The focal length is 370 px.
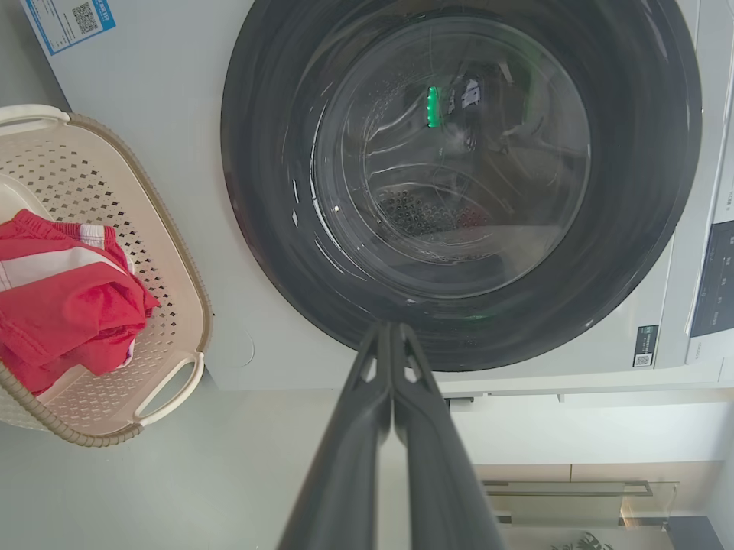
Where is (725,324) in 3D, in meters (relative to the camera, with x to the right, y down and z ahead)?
(0.464, 0.063, 0.445)

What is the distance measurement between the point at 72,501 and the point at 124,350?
0.806ft

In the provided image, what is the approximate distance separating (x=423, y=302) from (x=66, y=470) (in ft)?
1.607

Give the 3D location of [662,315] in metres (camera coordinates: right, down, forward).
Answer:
(0.377, 0.052, 0.450)

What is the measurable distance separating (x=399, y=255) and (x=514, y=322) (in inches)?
6.69

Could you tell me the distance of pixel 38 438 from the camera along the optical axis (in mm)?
421

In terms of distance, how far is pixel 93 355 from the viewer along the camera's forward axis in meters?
0.371

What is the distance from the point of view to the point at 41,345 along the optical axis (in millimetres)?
337

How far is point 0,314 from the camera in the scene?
319 mm

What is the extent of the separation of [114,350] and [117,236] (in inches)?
5.62

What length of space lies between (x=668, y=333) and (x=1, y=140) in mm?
753

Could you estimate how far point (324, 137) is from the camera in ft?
1.454

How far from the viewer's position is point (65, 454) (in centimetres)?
45.2

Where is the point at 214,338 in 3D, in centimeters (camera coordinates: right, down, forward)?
(-24.6, 10.3, 61.2)

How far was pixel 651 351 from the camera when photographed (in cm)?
47.3

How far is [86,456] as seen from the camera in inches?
18.77

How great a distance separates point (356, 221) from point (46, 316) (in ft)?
1.074

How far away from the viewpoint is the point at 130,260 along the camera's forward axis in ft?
1.493
